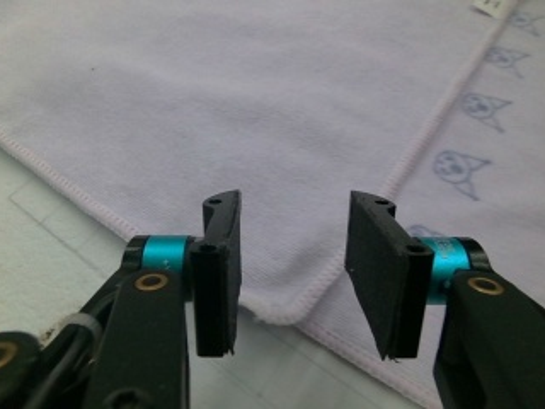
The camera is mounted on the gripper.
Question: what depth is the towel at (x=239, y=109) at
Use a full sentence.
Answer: The camera sees the towel at (x=239, y=109) at a depth of 203 millimeters.

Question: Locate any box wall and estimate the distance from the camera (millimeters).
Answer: I can't find the box wall in this picture.

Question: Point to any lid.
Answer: I can't spot any lid.

